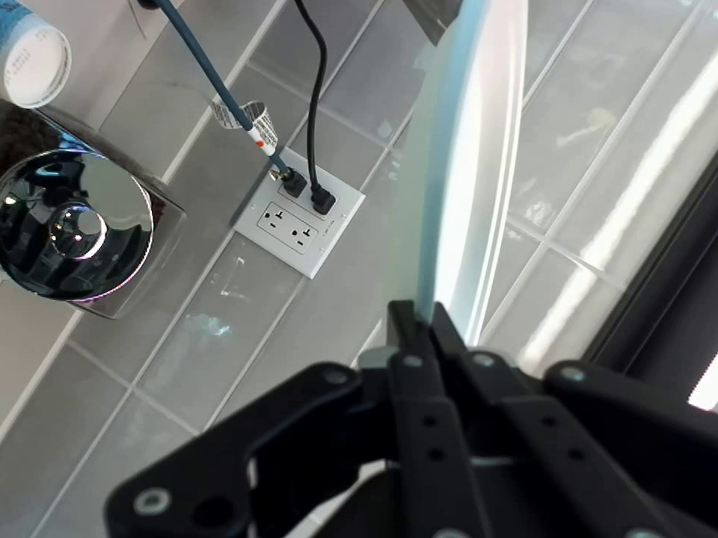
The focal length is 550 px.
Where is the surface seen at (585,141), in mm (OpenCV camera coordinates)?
(255, -144, 642)

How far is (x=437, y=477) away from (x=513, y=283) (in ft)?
1.88

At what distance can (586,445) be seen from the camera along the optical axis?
0.307 feet

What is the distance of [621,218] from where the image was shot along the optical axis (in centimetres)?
63.5

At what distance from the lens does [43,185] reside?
424 millimetres

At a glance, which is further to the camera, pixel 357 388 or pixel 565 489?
pixel 357 388

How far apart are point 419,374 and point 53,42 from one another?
0.39 m

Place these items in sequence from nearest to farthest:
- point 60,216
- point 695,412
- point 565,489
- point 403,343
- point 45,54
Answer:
point 565,489, point 695,412, point 403,343, point 45,54, point 60,216

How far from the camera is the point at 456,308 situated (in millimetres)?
210

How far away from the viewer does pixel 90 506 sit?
63.0 centimetres

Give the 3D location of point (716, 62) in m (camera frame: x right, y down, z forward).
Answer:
(0.397, -0.230, 0.643)

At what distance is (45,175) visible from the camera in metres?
0.42

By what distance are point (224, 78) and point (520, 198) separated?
37.4cm

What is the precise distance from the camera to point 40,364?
2.086 ft

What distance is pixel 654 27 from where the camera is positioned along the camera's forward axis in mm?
649

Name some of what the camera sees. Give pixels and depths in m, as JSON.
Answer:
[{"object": "white plate", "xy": [473, 202], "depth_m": 0.207}]

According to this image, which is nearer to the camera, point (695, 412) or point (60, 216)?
point (695, 412)

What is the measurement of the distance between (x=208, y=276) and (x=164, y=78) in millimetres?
246
